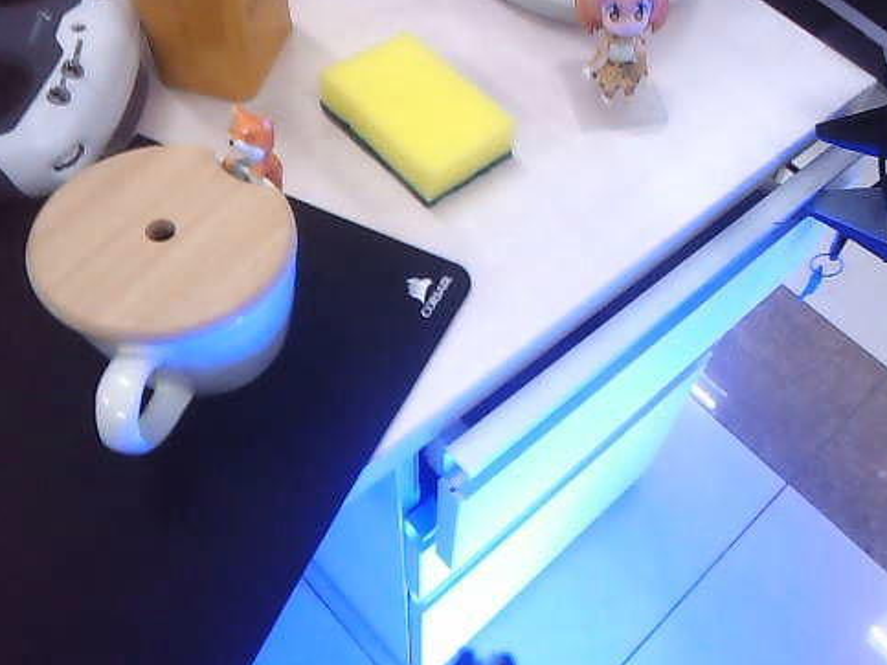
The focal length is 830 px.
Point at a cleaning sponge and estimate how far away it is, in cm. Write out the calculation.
Pixel: (417, 114)
Edges: (353, 55), (482, 173)
Size in the image = √((482 − 353)² + (173 − 55)²) = 175 px
Physical size ≈ 10.4 cm
Distance from the camera = focal length × physical size / size in the image = 830 × 10.4 / 175 = 49.3 cm
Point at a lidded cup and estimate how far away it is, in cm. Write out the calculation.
Pixel: (162, 267)
Edges: (119, 155), (226, 391)
Size in the image = √((226 − 119)² + (391 − 155)²) = 259 px
Physical size ≈ 11.4 cm
Distance from the camera = focal length × physical size / size in the image = 830 × 11.4 / 259 = 36.5 cm
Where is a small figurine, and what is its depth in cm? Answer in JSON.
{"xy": [621, 19], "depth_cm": 49.6}
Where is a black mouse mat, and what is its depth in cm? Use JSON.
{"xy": [74, 496], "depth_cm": 36.6}
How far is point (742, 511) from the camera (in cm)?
123.1
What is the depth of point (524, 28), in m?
0.586
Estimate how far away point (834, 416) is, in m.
1.353
